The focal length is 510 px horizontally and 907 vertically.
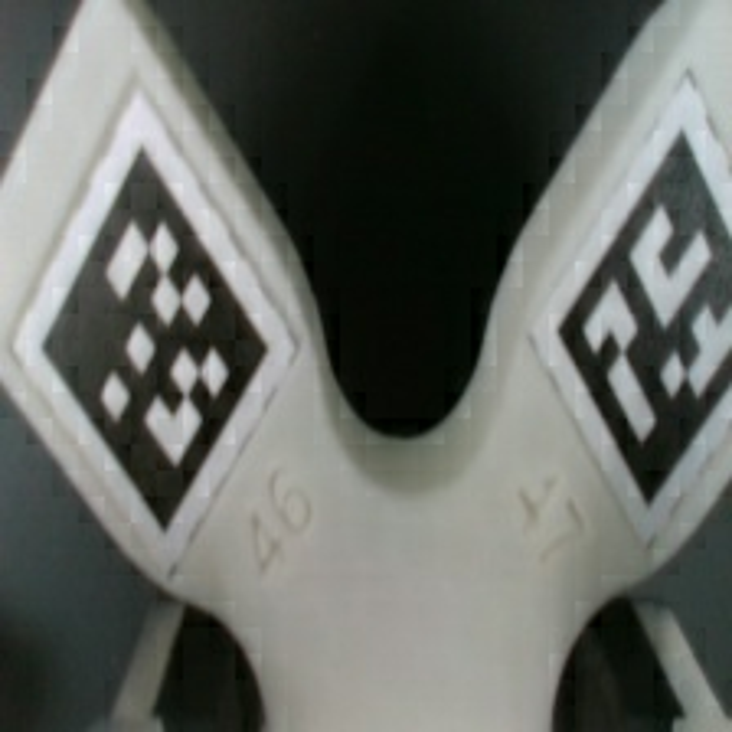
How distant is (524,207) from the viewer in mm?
103

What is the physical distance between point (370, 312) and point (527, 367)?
0.044 meters

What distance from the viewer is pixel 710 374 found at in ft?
0.219

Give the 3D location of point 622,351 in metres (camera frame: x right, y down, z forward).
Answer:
(0.032, -0.001, 0.066)

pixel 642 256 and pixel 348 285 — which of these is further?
pixel 348 285

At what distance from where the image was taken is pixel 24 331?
6.4cm

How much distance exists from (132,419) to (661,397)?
0.068m

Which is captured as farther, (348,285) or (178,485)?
(348,285)

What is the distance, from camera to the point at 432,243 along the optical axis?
104 mm

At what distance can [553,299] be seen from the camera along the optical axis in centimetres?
6.5

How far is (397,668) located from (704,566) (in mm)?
86

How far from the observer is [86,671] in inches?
4.54

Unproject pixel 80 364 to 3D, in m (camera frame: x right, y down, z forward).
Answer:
(-0.036, 0.000, 0.065)

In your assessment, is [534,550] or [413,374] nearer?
[534,550]

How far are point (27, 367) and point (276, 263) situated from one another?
0.104 feet

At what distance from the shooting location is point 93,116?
5.9 centimetres

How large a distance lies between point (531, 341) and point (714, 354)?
2.4cm

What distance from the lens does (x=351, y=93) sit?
9.8cm

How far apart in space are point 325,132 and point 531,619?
0.200 feet

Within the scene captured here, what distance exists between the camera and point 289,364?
6.6cm

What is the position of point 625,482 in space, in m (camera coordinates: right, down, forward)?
(0.034, 0.009, 0.070)
